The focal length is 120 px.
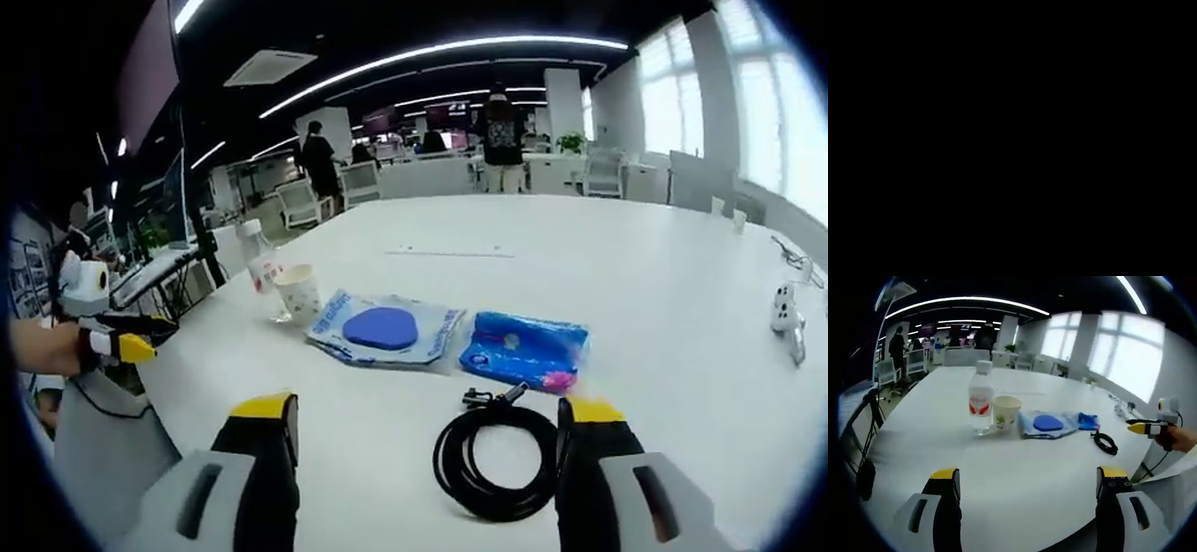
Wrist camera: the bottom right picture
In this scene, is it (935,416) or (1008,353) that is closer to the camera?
(935,416)

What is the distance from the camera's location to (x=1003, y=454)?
26.4cm

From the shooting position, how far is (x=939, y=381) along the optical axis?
54.6cm

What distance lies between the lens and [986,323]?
1979 millimetres

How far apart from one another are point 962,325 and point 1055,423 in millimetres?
3510

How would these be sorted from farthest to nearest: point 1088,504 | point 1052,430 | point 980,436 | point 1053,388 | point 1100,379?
point 1100,379 → point 1053,388 → point 1052,430 → point 980,436 → point 1088,504

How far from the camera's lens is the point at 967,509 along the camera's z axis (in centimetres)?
14.0

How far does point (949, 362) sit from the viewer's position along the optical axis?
0.885m

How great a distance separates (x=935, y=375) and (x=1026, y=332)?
5.798 meters

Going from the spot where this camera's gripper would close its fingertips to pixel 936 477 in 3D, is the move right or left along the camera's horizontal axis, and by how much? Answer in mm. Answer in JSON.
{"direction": "left", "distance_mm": 70}

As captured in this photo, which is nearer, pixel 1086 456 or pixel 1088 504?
pixel 1088 504

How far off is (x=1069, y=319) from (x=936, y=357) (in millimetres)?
4892

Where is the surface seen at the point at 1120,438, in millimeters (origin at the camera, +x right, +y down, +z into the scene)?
(440, 99, 431)

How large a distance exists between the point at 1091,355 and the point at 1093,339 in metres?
0.442

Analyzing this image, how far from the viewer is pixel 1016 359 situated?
3.003m

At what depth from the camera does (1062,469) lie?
25.6 centimetres

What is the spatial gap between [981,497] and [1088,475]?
0.244 metres

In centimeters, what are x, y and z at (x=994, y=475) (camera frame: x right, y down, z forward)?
(-5.8, 11.2, 21.1)

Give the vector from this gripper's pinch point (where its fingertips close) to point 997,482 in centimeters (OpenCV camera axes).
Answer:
(-4.8, 7.0, 7.7)

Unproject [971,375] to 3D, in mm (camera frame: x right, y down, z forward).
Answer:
(-346, -280, 720)

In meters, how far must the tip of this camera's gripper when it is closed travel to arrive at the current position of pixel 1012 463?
0.134

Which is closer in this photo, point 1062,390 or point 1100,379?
point 1062,390

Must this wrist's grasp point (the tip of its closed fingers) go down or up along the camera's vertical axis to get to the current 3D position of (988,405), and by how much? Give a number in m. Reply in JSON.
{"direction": "up", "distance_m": 0.077}

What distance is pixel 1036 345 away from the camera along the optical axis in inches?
171.41

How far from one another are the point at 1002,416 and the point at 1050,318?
4.992 metres

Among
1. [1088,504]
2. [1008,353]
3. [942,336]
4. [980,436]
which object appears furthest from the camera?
[942,336]

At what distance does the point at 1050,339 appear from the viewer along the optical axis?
358.6cm
